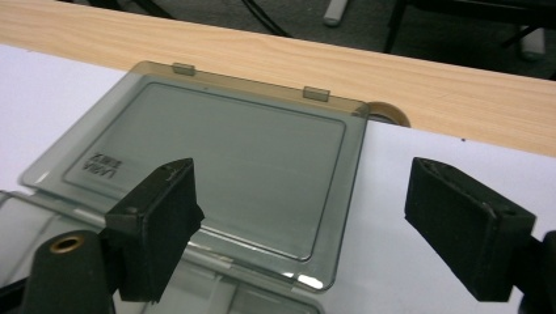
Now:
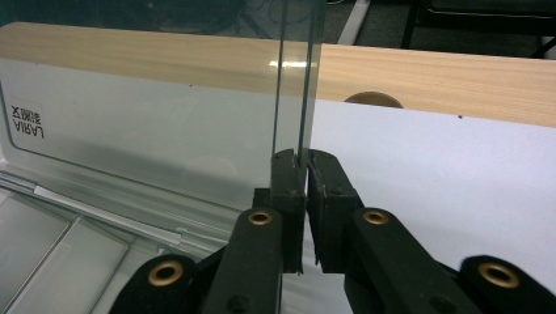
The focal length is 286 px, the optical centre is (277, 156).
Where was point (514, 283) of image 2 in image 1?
on the gripper
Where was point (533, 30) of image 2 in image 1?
[516, 21]
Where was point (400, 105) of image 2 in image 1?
[406, 117]
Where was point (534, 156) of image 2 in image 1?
[522, 180]
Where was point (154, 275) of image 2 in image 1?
on the gripper
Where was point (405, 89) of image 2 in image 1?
[411, 101]
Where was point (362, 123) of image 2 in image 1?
[376, 141]
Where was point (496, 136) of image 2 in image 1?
[492, 160]
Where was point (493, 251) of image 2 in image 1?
hidden
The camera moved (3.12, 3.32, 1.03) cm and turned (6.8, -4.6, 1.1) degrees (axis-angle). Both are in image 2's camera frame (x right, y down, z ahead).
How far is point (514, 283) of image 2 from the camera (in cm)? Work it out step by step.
In image 1: it moves with the camera, so can't triangulate
Depth ≈ 5.5 cm
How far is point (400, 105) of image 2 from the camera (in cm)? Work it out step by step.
In image 1: (406, 117)
Lens distortion: small
Without the rotation = (406, 117) rotated by (-6.8, 4.6, -1.1) degrees = (433, 148)
Parallax in y = 148 - 105 = 43 px
Pixels from centre = 148 - 156 = -8 px
Depth = (focal length × move down - pixels from centre × move ahead) / parallax = (286 × 3.32 - (-8) × 1.03) / 43 = (949.52 - (-8.24)) / 43 = 957.76 / 43 = 22.3 cm
